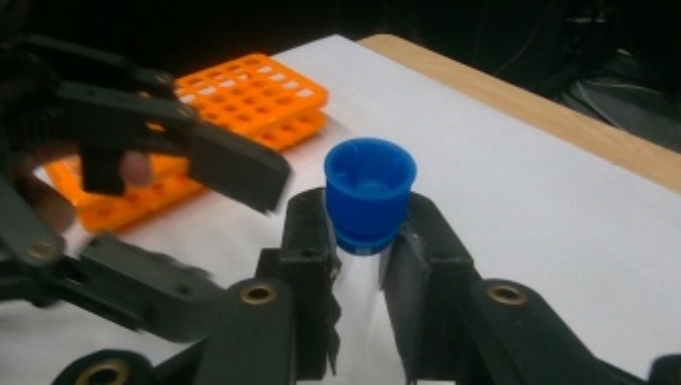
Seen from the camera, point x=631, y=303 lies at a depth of 297mm.
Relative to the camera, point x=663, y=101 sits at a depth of 1739mm.
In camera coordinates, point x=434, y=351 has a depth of 78mm.
